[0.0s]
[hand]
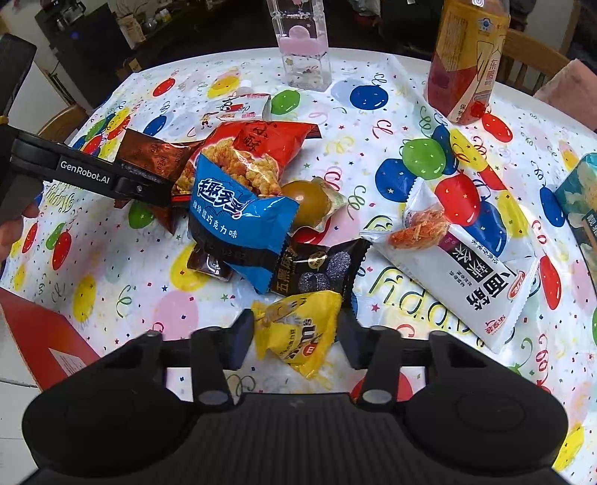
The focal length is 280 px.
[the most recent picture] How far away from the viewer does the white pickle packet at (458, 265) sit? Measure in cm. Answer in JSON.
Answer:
{"result_cm": 15}
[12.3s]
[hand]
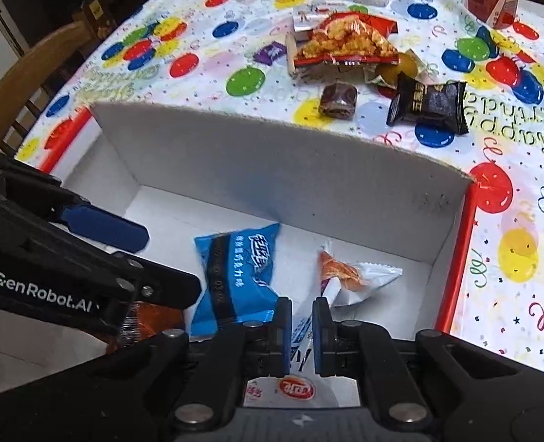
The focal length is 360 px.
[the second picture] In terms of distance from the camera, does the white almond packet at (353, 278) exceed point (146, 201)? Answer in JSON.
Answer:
{"result": false}
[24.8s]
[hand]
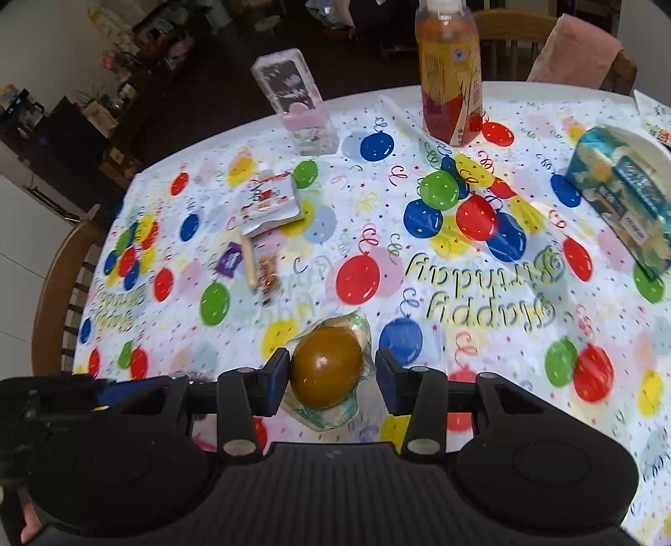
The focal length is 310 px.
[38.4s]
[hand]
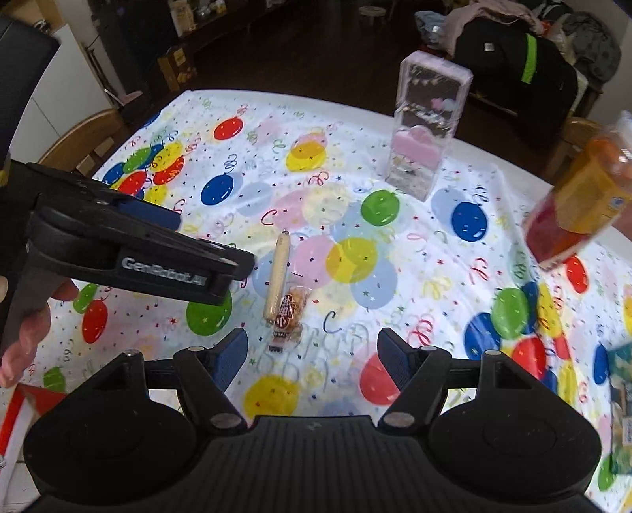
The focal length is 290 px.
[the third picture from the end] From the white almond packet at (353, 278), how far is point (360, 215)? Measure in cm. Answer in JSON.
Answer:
{"result_cm": 5}
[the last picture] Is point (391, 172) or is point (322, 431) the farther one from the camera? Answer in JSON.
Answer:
{"result": "point (391, 172)"}
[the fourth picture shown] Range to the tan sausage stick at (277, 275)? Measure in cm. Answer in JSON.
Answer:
{"result_cm": 25}
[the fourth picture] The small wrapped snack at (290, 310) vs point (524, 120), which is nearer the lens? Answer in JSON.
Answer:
{"result": "small wrapped snack at (290, 310)"}
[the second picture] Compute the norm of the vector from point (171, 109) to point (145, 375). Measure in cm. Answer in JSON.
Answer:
{"result_cm": 19}
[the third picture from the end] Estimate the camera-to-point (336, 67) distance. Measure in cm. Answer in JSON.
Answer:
{"result_cm": 37}
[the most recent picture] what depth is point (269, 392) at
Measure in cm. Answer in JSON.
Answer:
{"result_cm": 22}
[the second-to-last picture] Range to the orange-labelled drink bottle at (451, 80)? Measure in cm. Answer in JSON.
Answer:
{"result_cm": 24}
